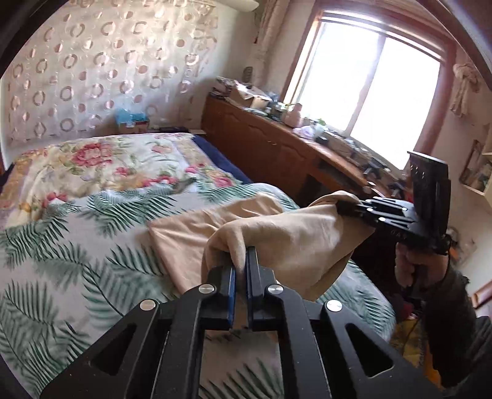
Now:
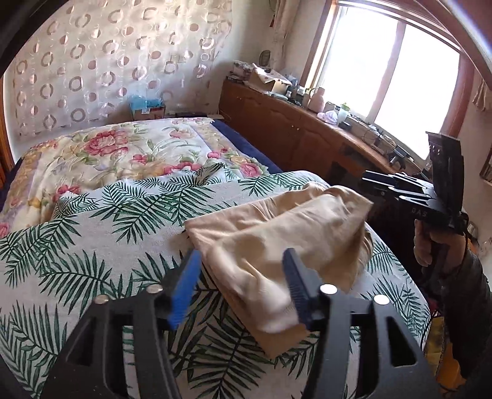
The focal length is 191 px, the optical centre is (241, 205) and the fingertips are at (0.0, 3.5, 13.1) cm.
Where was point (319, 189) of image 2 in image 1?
[268, 198]
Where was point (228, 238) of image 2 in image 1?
[181, 237]
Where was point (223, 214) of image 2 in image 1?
[178, 218]
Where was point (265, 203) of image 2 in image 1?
[216, 210]
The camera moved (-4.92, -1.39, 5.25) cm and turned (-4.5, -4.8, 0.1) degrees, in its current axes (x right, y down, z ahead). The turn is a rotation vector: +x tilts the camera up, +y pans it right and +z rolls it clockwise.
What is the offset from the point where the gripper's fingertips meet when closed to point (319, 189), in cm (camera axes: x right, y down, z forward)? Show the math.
Same point in image 1: (268, 198)
Lens distortion: too large to triangulate
Estimated depth ≈ 29.4 cm
Right of the camera ≈ 12.8 cm
Down from the camera ≈ -2.7 cm
From the fingertips = (right, down, depth) - fingertips = (12.8, -2.7, 29.4) - (0.0, 3.5, 13.1) = (12.8, -6.2, 16.3) cm
Between the fingers? no
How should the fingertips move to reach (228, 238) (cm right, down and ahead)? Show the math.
Same point in image 1: (181, 237)
Lens distortion: too large to triangulate
Estimated depth ≈ 18.3 cm
Right of the camera = (x - centre x) * depth / focal length = (228 - 241) * 18.3 / 191 = -1.2 cm
Down from the camera = (y - centre y) * depth / focal length = (238 - 205) * 18.3 / 191 = 3.2 cm
From the fingertips = (right, down, depth) - fingertips = (-1.2, 3.2, 18.3) - (0.0, 3.5, 13.1) = (-1.2, -0.3, 5.2) cm
Between the fingers? no
